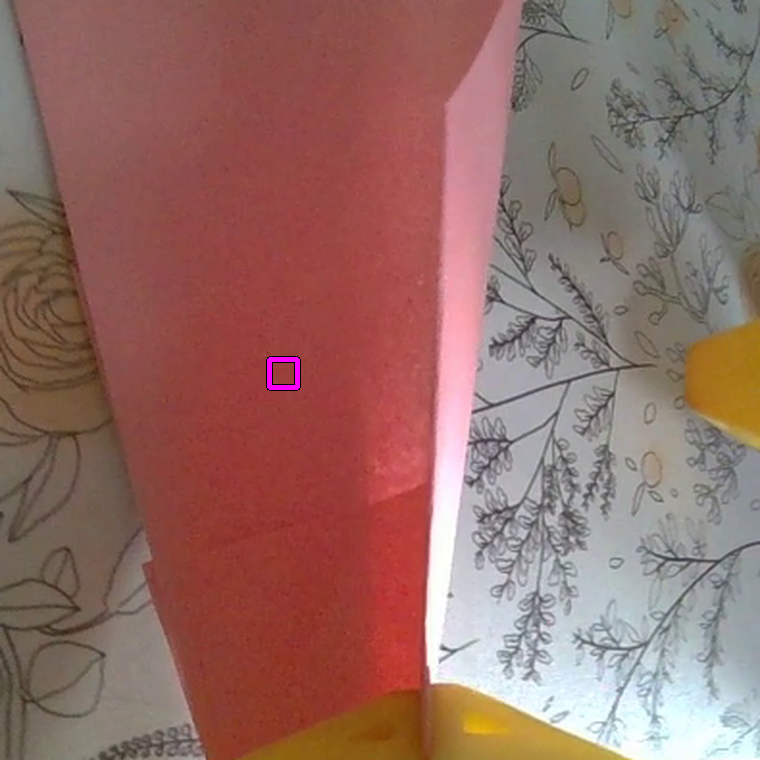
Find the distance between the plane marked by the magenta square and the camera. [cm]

9.0

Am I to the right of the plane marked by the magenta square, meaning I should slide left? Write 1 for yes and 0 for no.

1

